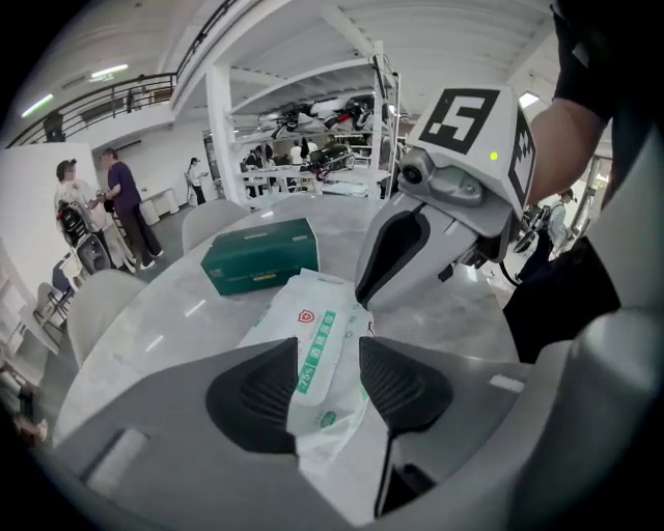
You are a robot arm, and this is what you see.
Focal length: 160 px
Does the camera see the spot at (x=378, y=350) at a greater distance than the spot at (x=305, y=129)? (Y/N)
N

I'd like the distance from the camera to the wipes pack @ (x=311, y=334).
149 mm

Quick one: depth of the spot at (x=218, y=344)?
173 mm

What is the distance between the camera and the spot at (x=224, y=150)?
1703 mm

